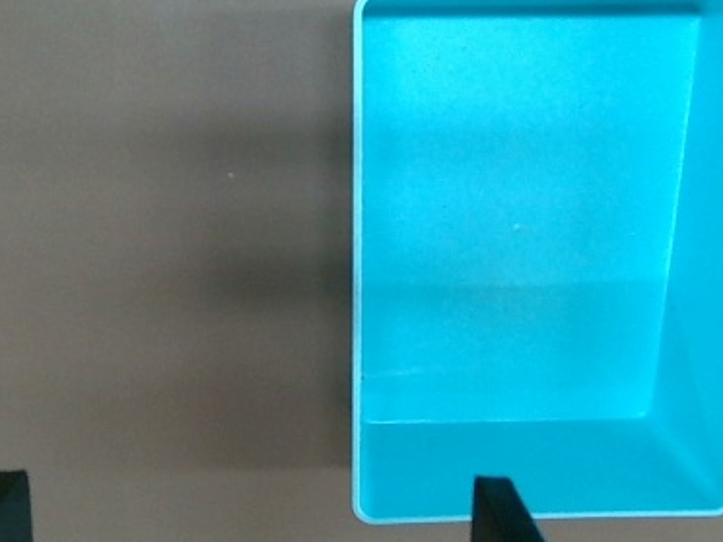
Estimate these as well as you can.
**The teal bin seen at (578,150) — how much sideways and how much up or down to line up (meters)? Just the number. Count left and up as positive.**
-0.195, +0.068

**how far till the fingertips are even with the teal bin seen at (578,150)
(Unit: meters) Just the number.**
0.347

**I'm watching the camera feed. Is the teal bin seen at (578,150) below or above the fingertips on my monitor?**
above

